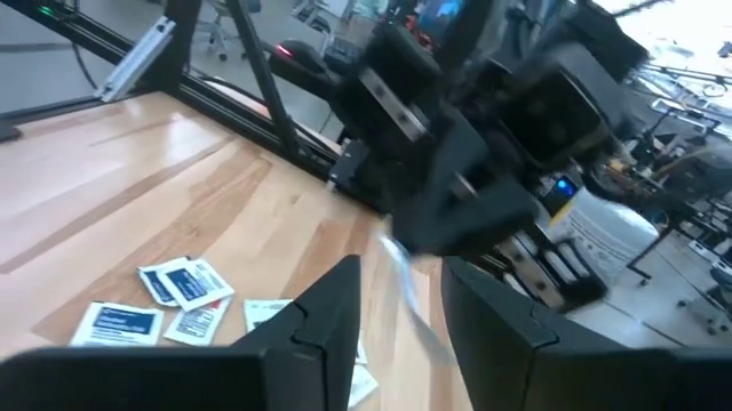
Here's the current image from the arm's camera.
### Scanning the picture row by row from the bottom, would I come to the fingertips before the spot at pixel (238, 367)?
no

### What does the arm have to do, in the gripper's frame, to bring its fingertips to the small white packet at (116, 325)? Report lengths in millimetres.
left by 195 millimetres, down by 122 millimetres, forward by 127 millimetres

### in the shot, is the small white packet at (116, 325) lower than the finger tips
yes

